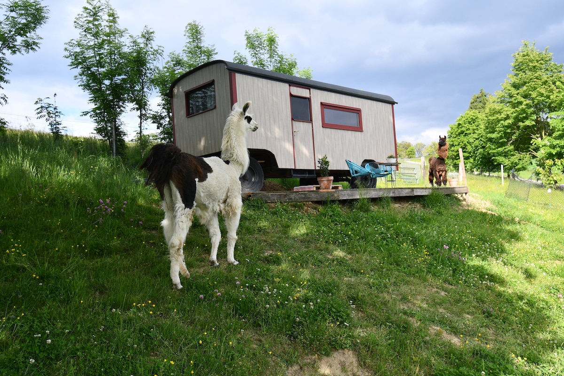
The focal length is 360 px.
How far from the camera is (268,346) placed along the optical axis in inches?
123

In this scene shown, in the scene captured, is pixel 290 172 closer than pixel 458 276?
No

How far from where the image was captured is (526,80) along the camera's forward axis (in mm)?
28192

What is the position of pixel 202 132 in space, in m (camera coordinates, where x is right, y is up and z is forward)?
(-1.94, 1.34, 8.77)

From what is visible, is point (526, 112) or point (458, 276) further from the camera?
point (526, 112)

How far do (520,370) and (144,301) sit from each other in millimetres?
3639

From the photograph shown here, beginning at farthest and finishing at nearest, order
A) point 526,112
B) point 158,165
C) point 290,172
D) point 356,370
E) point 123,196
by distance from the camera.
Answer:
point 526,112 > point 290,172 > point 123,196 > point 158,165 > point 356,370

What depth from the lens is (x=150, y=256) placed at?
14.4 feet

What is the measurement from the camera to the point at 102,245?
4.50m

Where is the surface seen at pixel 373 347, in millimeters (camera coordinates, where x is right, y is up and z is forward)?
(865, -1511, 3433)

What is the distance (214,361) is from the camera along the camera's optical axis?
276cm

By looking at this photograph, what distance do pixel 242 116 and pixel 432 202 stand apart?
679 centimetres

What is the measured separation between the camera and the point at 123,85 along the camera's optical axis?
12.7 m

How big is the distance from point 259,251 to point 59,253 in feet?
8.10

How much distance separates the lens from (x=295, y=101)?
9.47 metres

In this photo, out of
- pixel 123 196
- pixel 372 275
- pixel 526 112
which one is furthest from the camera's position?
pixel 526 112

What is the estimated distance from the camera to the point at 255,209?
6.82 m

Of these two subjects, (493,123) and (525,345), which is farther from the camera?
(493,123)

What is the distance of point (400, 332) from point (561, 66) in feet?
110

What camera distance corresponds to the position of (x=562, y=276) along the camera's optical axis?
617cm

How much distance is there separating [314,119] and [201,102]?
2.98m

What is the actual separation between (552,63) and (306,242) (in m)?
32.0

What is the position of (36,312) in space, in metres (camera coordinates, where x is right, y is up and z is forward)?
(-2.03, -1.03, 2.98)
